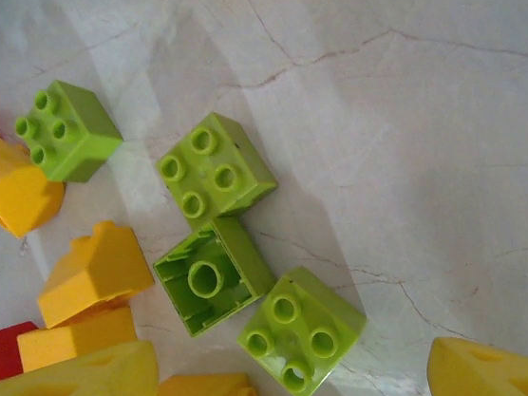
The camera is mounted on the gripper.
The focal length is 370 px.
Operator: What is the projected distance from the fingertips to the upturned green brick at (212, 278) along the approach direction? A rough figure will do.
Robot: 2 in forward.
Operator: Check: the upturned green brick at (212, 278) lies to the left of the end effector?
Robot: Yes
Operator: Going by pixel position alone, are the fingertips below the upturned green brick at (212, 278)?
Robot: Yes.
